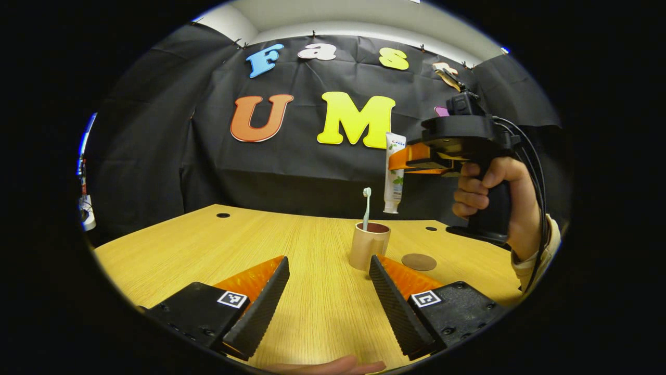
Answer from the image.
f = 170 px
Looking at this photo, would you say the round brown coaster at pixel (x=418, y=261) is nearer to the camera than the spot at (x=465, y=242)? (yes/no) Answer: yes
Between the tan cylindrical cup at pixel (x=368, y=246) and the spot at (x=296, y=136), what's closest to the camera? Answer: the tan cylindrical cup at pixel (x=368, y=246)
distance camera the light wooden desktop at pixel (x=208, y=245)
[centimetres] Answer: 27.4cm
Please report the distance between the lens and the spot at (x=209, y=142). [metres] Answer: 0.592m
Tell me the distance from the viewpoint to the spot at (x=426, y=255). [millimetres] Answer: 345mm
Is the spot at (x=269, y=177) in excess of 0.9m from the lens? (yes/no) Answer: no
